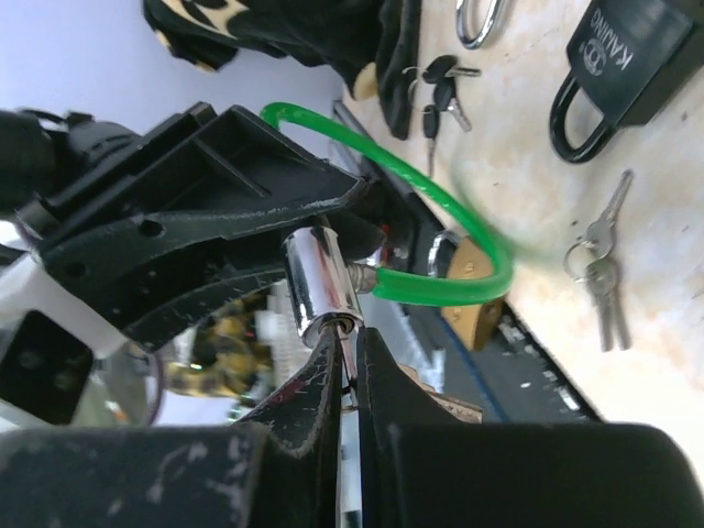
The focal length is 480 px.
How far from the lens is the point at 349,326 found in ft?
0.471

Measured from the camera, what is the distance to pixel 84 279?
0.185m

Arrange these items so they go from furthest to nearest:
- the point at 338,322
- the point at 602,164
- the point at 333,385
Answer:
the point at 602,164 > the point at 338,322 > the point at 333,385

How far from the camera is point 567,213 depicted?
0.249m

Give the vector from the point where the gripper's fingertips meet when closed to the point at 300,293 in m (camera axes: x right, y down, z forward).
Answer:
(-0.018, -0.012, 0.003)

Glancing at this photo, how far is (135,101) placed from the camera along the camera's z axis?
71.5 centimetres

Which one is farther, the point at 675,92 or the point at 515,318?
the point at 515,318

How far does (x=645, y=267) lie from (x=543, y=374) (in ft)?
0.318

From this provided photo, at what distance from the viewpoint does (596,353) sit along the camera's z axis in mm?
233

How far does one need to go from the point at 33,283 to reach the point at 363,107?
48.9 cm

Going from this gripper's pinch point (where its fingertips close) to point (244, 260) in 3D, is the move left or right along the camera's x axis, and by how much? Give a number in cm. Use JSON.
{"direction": "left", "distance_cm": 4.7}

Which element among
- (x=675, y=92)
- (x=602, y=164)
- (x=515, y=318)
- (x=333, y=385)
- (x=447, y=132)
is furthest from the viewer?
(x=447, y=132)

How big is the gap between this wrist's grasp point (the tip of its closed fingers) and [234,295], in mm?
78

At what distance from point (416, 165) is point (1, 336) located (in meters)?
0.351

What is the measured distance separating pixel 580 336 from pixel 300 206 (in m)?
0.168

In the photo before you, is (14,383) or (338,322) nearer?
(338,322)

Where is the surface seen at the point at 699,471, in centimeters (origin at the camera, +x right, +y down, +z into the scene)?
(13.8, 8.3, 18.1)

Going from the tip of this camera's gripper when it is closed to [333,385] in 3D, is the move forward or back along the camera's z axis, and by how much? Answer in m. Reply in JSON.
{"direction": "back", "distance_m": 0.054}

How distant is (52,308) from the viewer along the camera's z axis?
0.200 metres

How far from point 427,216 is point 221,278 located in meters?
0.266

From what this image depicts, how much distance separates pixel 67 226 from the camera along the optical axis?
0.604ft

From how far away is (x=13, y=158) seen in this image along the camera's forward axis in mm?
228

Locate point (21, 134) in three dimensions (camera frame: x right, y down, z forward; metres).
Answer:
(-0.157, -0.062, 0.231)

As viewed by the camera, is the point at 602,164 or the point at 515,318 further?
the point at 515,318

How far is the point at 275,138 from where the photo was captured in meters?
0.192

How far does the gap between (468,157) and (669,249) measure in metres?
0.184

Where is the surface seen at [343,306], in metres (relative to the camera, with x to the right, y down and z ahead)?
(-0.002, 0.013, 0.143)
